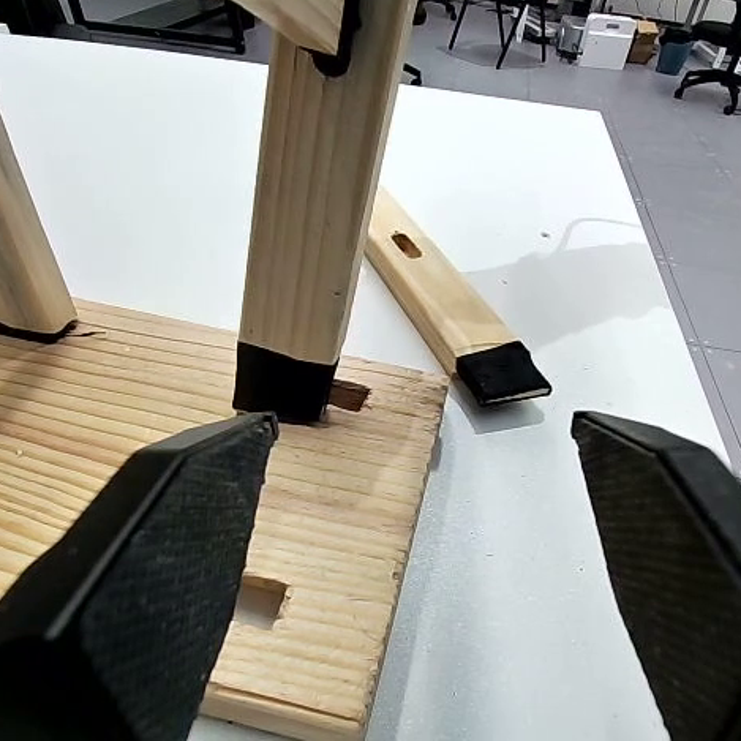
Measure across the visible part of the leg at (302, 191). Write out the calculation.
Real size ≈ 3.8 cm
Edge pixels: (256, 181), (371, 206)
Apparent size = √((371 - 256)² + (206 - 181)²) = 118 px
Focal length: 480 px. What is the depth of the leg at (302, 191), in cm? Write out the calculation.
Distance = focal length · real size / apparent size = 480 · 3.8 / 118 = 15.5 cm
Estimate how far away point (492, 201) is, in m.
0.397
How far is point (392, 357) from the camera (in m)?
0.264
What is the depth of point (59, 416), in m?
0.187
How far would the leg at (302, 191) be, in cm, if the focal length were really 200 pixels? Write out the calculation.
Distance = focal length · real size / apparent size = 200 · 3.8 / 118 = 6.4 cm
